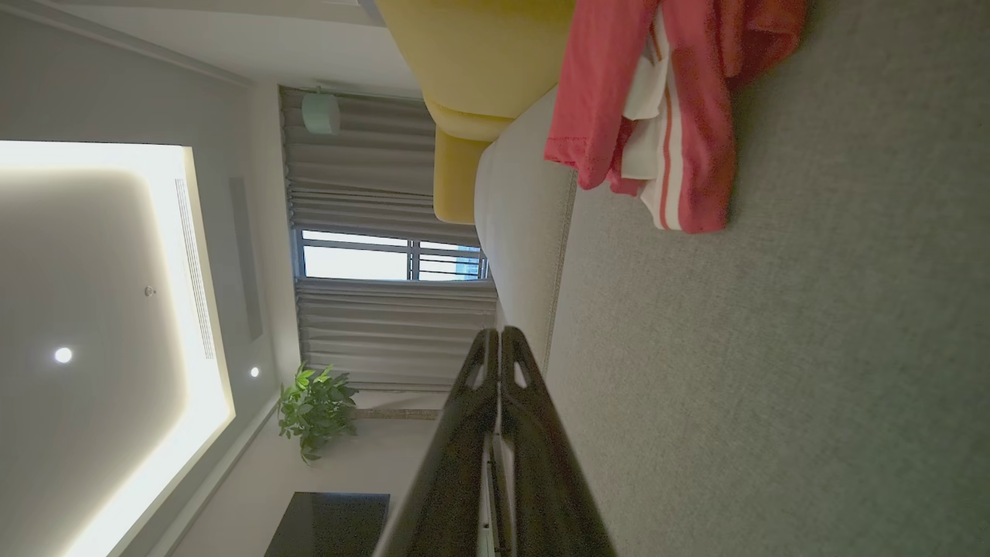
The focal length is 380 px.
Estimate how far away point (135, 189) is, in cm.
236.5
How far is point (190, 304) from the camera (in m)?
2.899
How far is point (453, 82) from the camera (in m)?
0.922
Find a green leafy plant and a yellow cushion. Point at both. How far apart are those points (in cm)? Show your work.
Green leafy plant: at (314, 403), depth ≈ 326.3 cm
Yellow cushion: at (459, 152), depth ≈ 260.1 cm
Gap in the image plane ≈ 230.1 cm
Depth gap = 326.3 - 260.1 = 66.2 cm
Distance = √(gap in the image plane² + depth gap²) = √(230.1² + 66.2²) = 239.4 cm
